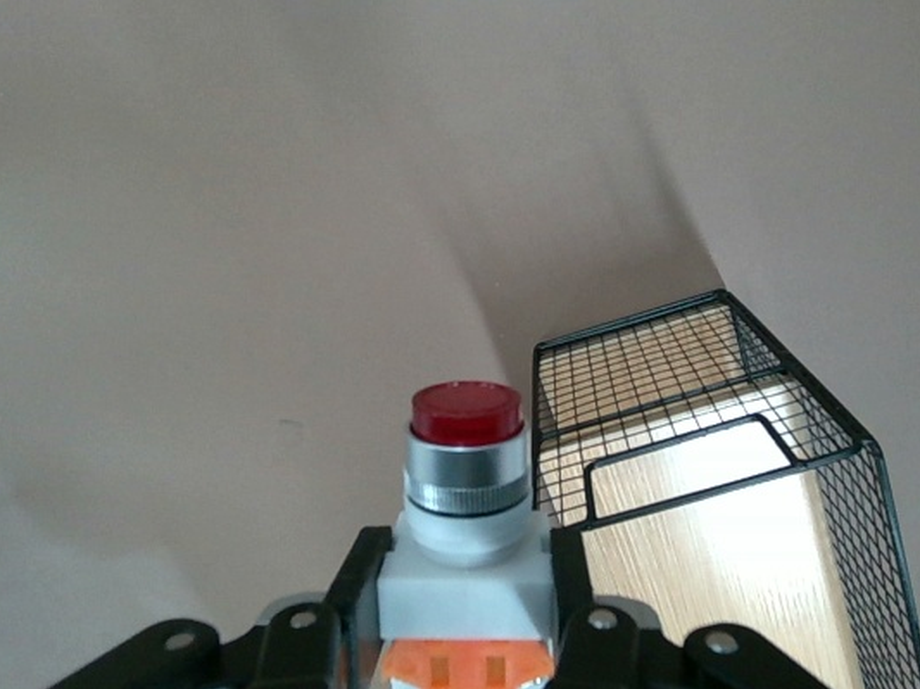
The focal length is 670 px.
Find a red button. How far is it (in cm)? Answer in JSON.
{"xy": [461, 415], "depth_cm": 13.5}
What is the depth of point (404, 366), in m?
0.549
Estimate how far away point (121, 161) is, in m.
0.507
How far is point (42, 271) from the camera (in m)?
0.540
